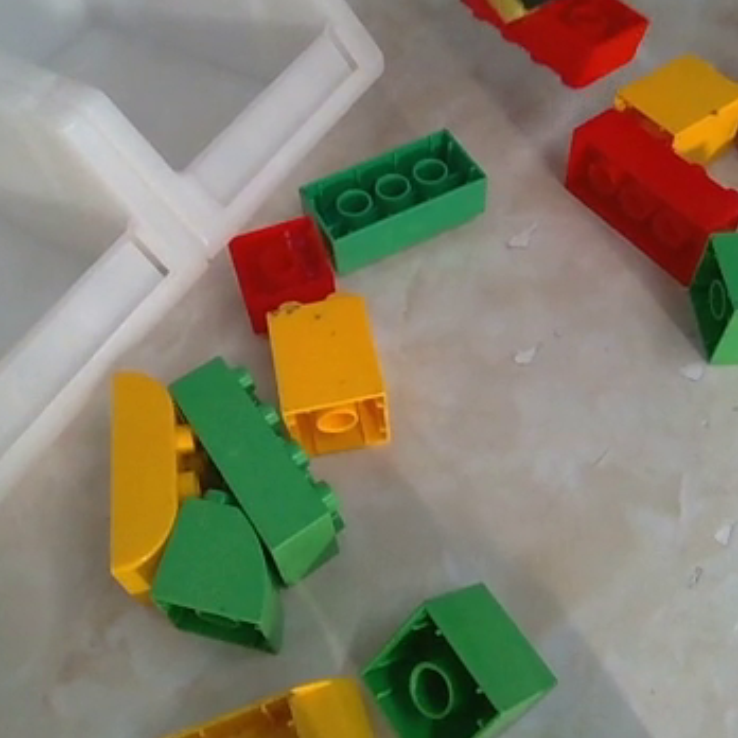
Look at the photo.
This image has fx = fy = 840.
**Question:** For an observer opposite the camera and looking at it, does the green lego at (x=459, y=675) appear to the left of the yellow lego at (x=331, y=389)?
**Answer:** yes

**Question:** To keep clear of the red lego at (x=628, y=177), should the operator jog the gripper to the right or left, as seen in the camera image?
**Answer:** left

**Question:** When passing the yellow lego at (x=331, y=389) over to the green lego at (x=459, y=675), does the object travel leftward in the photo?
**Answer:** no

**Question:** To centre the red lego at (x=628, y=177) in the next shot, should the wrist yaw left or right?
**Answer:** right

